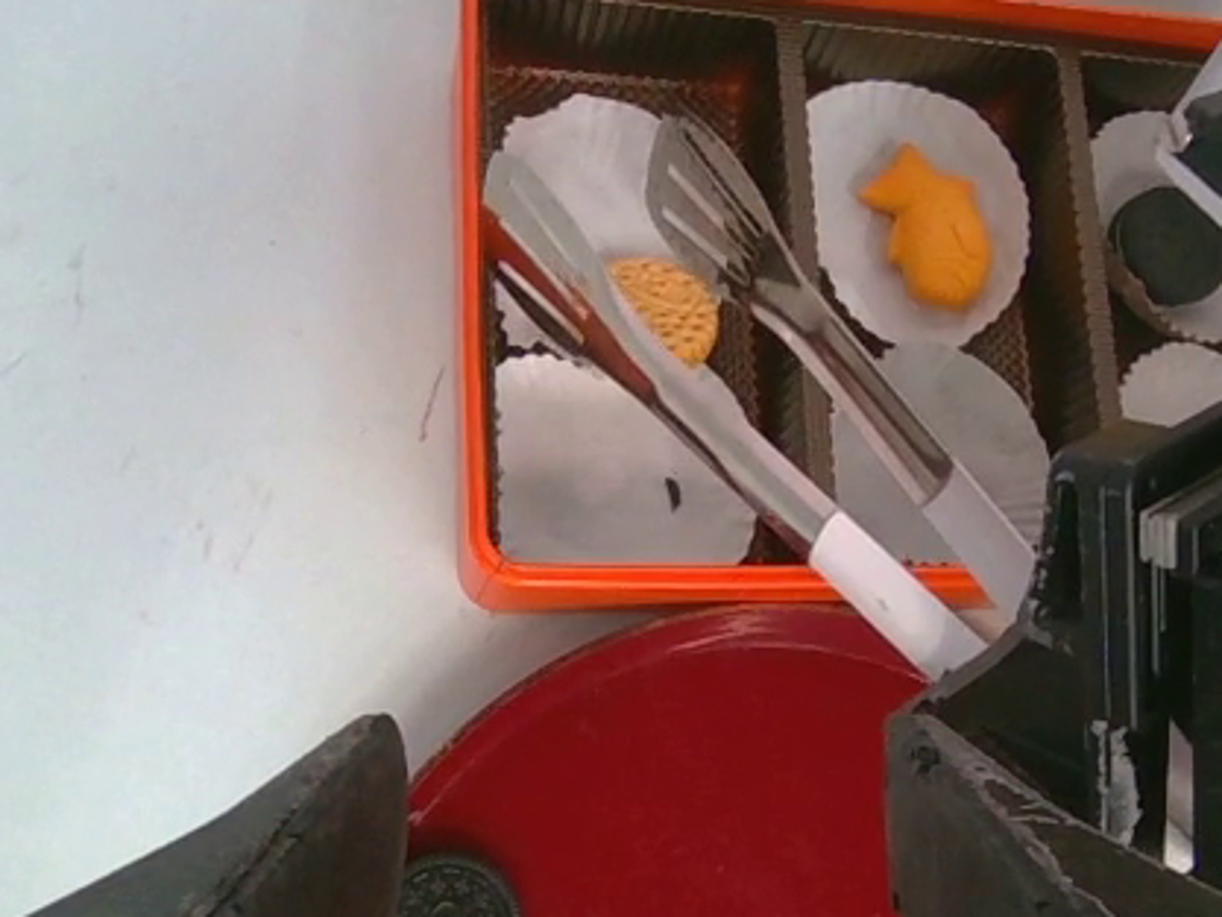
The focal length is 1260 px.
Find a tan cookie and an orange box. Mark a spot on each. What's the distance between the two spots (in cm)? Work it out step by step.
Tan cookie: pixel (663, 285), depth ≈ 41.6 cm
Orange box: pixel (863, 21), depth ≈ 43.0 cm
Gap in the image plane ≈ 11.6 cm
Depth gap = 43.0 − 41.6 = 1.4 cm
Distance = √(gap in the image plane² + depth gap²) = √(11.6² + 1.4²) = 11.7 cm
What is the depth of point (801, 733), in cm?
41.4
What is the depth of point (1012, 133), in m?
0.46
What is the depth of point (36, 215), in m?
0.39
